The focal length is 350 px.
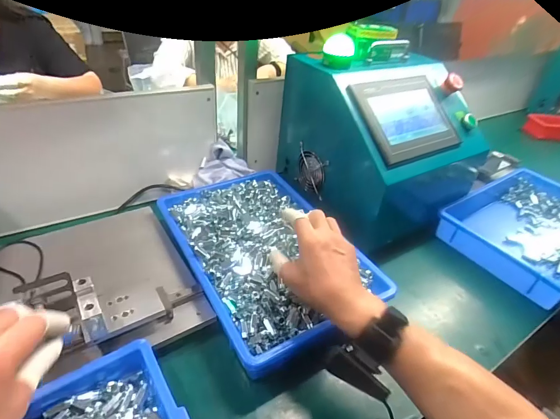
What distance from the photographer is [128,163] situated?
634 millimetres

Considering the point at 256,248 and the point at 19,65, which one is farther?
the point at 19,65

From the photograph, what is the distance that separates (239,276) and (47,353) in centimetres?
23.7

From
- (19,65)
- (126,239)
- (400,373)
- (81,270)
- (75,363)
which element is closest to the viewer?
(400,373)

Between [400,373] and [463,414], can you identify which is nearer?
[463,414]

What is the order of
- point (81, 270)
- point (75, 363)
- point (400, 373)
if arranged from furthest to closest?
point (81, 270) → point (75, 363) → point (400, 373)

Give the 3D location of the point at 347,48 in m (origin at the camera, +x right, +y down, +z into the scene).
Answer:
(0.114, -0.273, 0.585)

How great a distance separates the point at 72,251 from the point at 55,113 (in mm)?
220

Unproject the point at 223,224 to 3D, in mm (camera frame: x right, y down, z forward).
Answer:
(-89, 24, 547)

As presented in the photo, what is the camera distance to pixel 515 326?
621 mm

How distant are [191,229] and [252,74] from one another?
33.6 centimetres

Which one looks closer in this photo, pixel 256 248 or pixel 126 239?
pixel 256 248

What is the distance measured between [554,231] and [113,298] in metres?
0.824

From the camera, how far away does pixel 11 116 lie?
1.692 ft

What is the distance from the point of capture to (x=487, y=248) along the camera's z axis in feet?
1.986

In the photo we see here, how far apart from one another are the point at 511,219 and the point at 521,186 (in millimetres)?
110

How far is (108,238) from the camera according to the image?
0.567 metres

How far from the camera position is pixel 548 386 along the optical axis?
876 mm

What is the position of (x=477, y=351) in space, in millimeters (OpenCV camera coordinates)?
(289, 209, 507)

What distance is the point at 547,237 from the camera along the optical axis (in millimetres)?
693

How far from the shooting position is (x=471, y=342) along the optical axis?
0.515 m

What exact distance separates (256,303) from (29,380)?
9.86 inches

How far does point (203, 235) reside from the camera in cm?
53.9
